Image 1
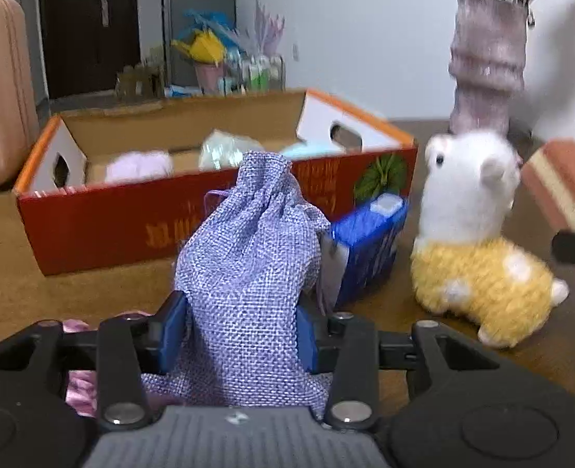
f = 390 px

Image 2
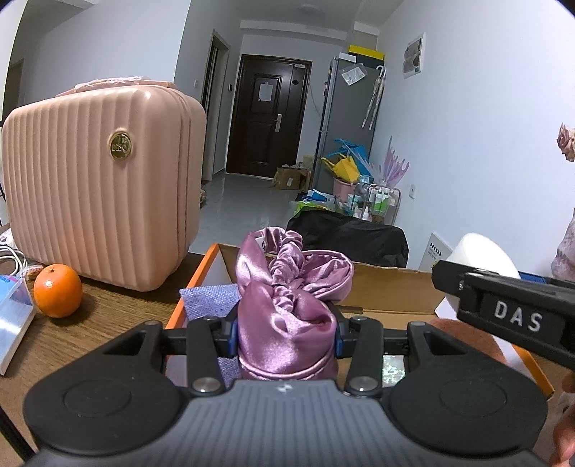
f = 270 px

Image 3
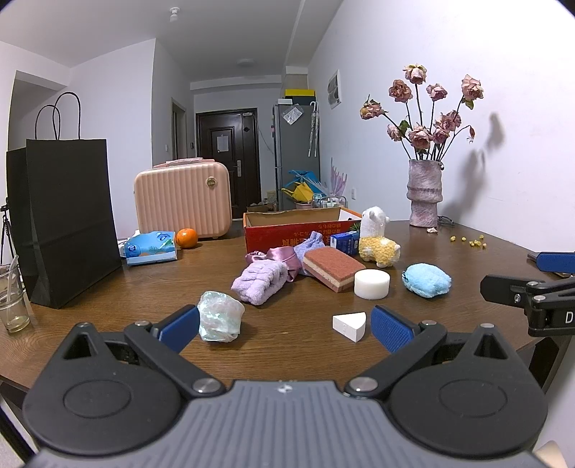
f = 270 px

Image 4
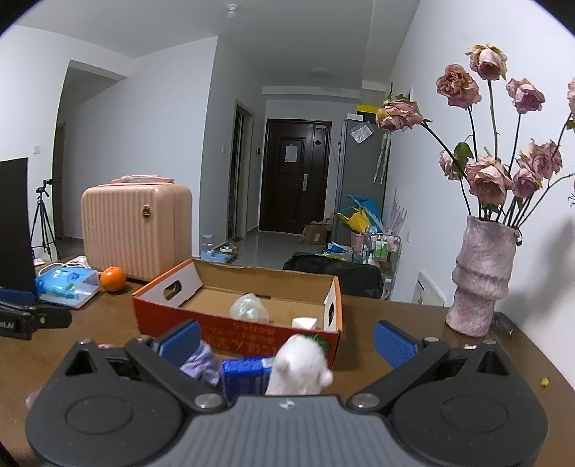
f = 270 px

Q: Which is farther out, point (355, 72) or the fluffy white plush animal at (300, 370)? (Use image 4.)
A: point (355, 72)
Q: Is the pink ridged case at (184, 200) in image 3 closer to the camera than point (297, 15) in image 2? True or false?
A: True.
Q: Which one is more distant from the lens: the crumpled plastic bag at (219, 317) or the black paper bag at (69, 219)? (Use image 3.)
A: black paper bag
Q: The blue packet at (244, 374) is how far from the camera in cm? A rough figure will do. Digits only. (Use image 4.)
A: 28
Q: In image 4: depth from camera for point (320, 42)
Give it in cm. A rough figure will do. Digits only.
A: 231
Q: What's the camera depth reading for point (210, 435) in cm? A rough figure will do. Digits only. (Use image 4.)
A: 4
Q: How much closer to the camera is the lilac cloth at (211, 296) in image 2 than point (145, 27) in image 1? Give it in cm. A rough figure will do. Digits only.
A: 366
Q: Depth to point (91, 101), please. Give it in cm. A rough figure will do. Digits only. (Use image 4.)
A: 258
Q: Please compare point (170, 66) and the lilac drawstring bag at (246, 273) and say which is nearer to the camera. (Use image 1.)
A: lilac drawstring bag at (246, 273)
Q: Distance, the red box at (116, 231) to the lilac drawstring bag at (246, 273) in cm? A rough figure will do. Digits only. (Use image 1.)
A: 15
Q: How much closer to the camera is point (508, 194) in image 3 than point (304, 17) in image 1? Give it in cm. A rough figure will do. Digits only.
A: 93
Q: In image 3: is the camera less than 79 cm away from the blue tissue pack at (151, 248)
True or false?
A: True.
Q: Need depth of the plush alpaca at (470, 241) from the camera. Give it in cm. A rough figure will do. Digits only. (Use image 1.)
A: 21
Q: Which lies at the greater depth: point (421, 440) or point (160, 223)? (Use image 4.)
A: point (160, 223)
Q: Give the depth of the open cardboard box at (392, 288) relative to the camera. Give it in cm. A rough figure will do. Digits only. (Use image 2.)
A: 32
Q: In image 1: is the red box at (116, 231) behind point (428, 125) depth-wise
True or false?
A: False.
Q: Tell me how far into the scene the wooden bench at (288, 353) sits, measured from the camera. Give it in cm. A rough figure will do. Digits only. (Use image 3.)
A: 30
